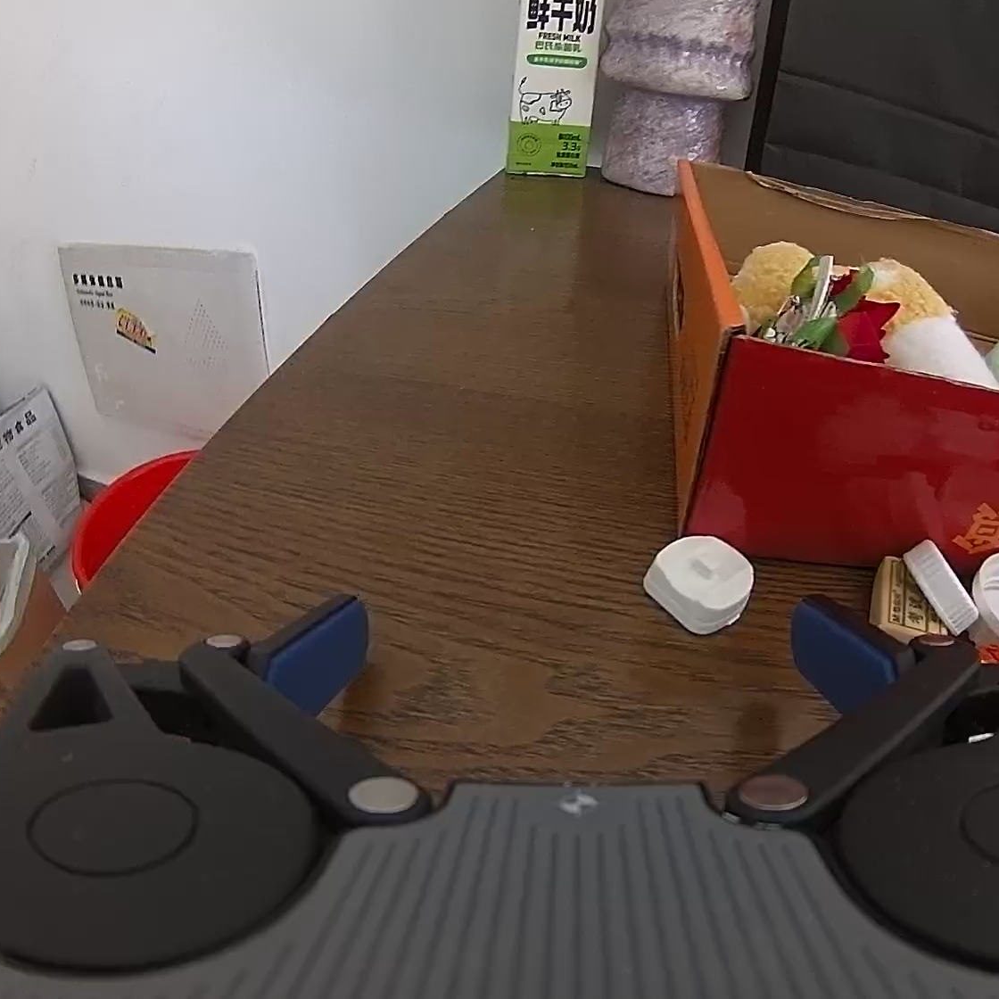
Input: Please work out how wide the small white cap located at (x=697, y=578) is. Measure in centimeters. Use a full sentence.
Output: The real-world width of the small white cap located at (x=697, y=578) is close to 2.8 cm.
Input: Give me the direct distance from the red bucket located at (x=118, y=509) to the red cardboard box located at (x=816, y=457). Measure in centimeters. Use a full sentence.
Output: Taking depth into account, the red bucket located at (x=118, y=509) and the red cardboard box located at (x=816, y=457) are 98.4 cm apart.
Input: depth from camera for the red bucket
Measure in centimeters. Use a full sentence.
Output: The red bucket is at a depth of 80.7 cm.
